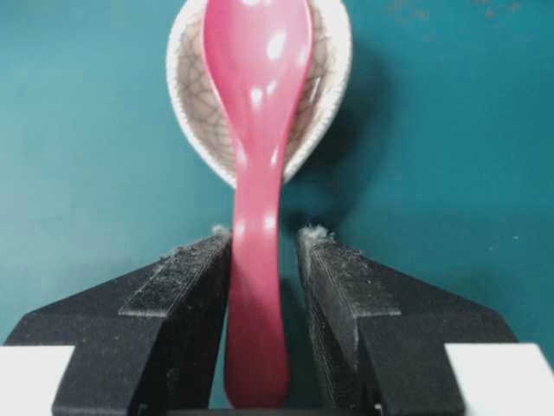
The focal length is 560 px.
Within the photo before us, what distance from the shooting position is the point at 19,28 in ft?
0.77

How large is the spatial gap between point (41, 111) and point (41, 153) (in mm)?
19

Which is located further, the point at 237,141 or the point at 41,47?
the point at 41,47

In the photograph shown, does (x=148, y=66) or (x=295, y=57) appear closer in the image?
(x=295, y=57)

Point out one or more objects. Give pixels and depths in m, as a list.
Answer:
- spoon [257, 130]: 0.177 m

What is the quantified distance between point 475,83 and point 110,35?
0.466 ft

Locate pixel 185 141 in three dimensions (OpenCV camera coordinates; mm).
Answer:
(-32, -27, 203)

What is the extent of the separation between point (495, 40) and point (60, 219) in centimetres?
16.9

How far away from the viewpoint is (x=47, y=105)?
0.22 meters

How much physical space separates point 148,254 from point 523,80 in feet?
0.47

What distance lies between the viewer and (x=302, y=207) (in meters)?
0.18

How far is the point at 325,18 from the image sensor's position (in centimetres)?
17.9

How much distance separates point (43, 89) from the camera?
219mm

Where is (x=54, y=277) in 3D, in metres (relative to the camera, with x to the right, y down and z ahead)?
(-0.072, 0.020, 0.185)

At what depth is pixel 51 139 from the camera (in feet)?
0.69

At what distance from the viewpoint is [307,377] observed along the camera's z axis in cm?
16.2

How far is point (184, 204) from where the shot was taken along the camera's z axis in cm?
19.1
